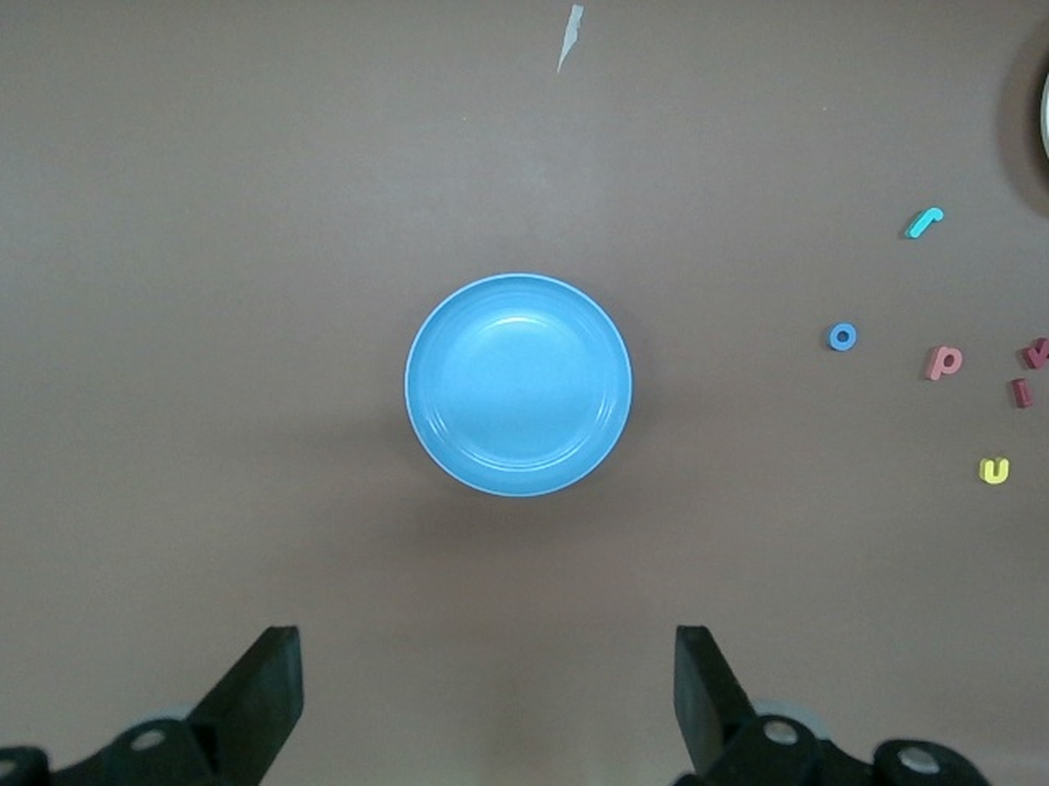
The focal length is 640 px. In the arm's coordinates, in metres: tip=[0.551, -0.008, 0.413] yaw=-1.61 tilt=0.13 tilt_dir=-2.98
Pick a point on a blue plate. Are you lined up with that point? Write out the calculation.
Blue plate: pixel (518, 361)
Spot straight below the gripper: (505, 371)
Offset right in the picture ≈ 0.012 m
Offset up in the picture ≈ 0.009 m
Picture right, in the arm's axes = (cos(yaw), sin(yaw)) = (cos(-1.61), sin(-1.61)) = (-0.039, -0.999)
Picture up, in the arm's axes = (-sin(yaw), cos(yaw)) = (0.999, -0.039)
Move = offset right × picture right + offset up × picture up = 0.012 × (-0.039, -0.999) + 0.009 × (0.999, -0.039) = (0.009, -0.012) m
Target = tip + move = (0.551, -0.008) + (0.009, -0.012) = (0.560, -0.020) m
Length of the move = √(0.009² + (-0.012)²) = 0.015 m
Lined up (within 0.02 m)? 0.015 < 0.02, so yes
